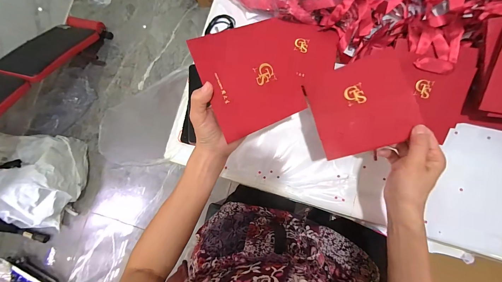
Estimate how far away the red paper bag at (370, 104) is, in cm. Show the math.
Endpoints: (315, 122), (412, 92)
Actual size ~ 15.9 cm
Apparent size = sqrt((412 - 315)**2 + (122 - 92)**2) = 102 px
Focal length ~ 230 px
Distance = focal length * actual size / apparent size = 230 * 15.9 / 102 = 35.9 cm
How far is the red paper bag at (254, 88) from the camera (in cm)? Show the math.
Endpoints: (190, 54), (301, 26)
Actual size ~ 16.0 cm
Apparent size = sqrt((301 - 190)**2 + (54 - 26)**2) = 114 px
Distance = focal length * actual size / apparent size = 230 * 16.0 / 114 = 32.3 cm
